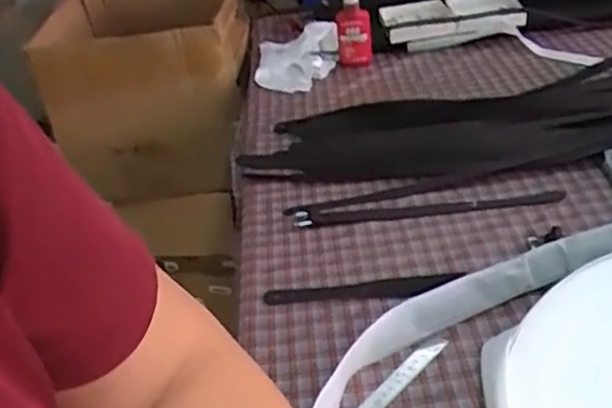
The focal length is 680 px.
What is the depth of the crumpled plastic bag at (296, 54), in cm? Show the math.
Opposite edges: (259, 57), (337, 57)
True span ≈ 13.8 cm
Span in pixels = 337 − 259 = 78 px
Distance = focal length × true span / span in pixels = 680 × 13.8 / 78 = 120.3 cm
